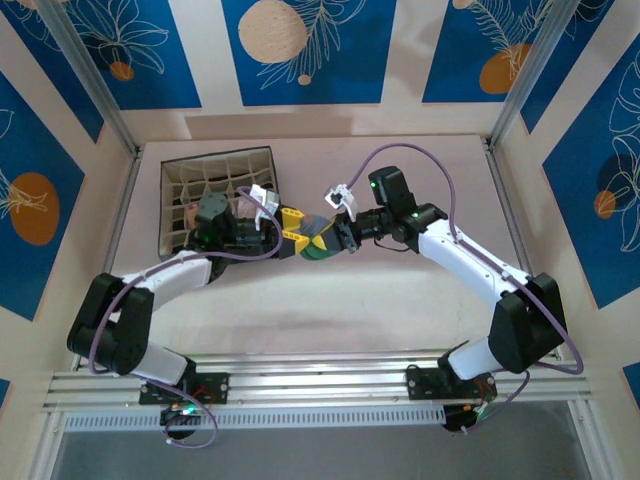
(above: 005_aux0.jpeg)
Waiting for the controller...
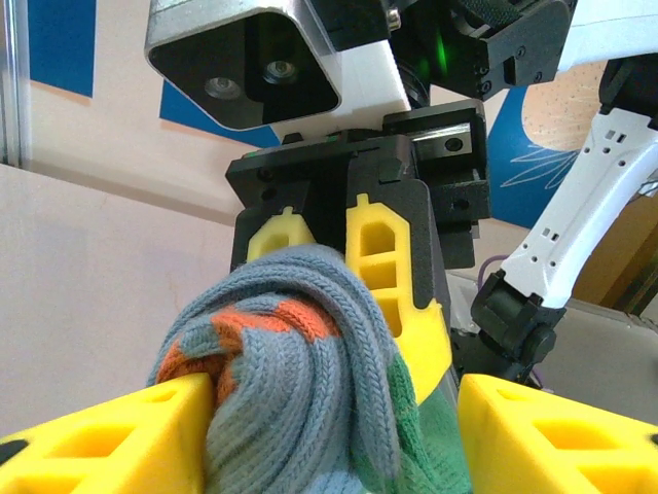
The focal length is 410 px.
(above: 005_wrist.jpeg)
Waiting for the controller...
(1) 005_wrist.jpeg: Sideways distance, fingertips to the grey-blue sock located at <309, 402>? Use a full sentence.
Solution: The lateral offset of the grey-blue sock located at <309, 402> from the gripper fingertips is 5 millimetres left.
